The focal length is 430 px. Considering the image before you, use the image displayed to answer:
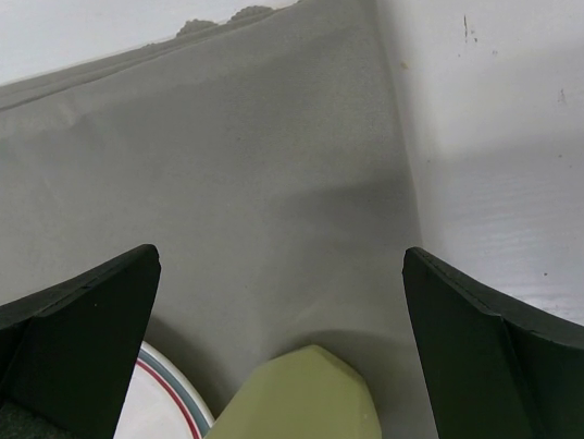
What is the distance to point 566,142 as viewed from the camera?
0.200 metres

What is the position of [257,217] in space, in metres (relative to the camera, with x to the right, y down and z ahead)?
(-0.019, -0.001, 0.232)

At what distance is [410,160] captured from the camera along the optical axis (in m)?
0.219

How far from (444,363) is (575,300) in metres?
0.150

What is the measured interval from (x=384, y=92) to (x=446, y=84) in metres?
0.037

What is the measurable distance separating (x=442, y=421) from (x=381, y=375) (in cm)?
12.7

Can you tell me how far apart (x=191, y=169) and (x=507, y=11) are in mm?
177

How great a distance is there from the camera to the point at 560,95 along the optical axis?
7.76 inches

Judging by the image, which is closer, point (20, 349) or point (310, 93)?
point (20, 349)

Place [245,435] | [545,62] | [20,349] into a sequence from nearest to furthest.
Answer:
[20,349] → [245,435] → [545,62]

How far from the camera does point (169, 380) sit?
251 mm

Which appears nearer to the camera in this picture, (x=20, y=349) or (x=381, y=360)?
(x=20, y=349)

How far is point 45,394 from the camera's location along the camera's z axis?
0.088 m

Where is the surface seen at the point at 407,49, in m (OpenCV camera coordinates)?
(0.058, -0.085, 0.209)

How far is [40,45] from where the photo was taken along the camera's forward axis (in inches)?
10.01

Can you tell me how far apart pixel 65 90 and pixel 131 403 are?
0.194m

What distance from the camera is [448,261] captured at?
224 millimetres

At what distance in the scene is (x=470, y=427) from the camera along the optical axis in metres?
0.090

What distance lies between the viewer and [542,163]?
0.205 meters

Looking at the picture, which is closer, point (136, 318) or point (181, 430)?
point (136, 318)

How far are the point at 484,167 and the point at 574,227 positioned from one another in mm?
52

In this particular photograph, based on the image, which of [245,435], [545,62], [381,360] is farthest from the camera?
[381,360]

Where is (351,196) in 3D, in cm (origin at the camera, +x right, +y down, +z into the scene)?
(3.0, -1.2, 21.4)
